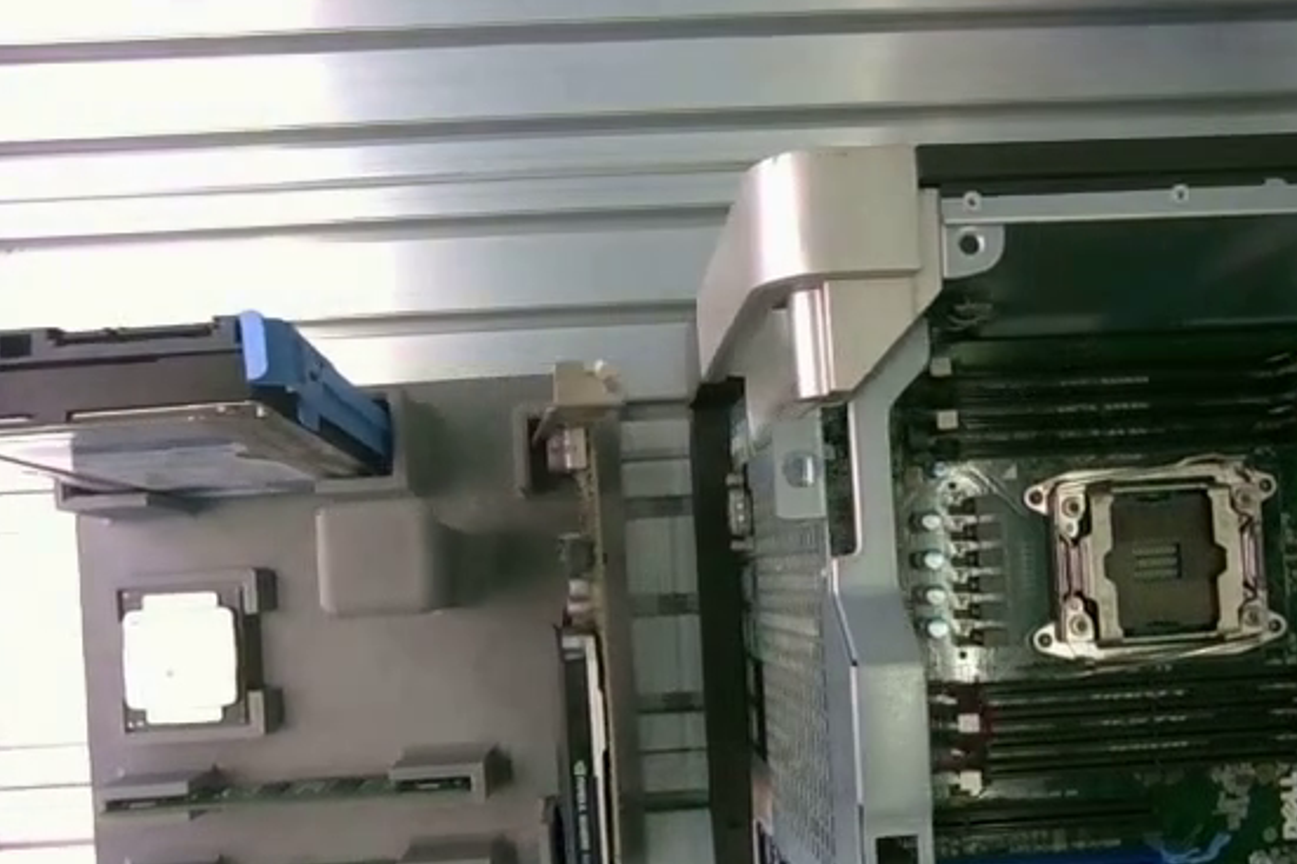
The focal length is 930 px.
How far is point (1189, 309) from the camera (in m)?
0.330
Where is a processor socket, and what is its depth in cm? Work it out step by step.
Pixel: (1156, 542)
Endpoints: (1056, 570), (1263, 553)
Size in the image = √((1263 - 1056)² + (570 - 553)²) = 208 px
True size ≈ 8.3 cm
Distance = focal length × true size / size in the image = 930 × 8.3 / 208 = 37.1 cm
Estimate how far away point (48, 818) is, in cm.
37.2
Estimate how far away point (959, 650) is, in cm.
36.0
